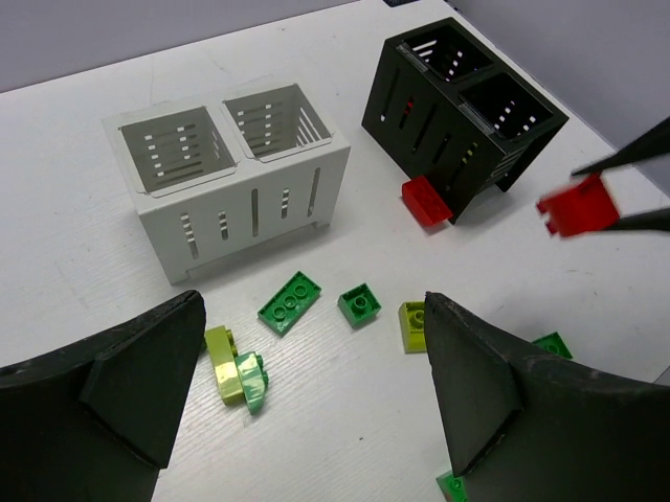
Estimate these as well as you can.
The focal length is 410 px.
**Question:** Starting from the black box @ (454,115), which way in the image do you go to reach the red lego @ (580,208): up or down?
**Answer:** down

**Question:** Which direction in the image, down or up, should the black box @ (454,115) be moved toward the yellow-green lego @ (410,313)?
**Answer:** down

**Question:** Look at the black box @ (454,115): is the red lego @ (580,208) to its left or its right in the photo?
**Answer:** right

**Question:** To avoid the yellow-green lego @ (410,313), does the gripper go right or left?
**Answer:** left

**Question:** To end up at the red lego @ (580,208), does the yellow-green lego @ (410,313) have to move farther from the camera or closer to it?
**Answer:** closer

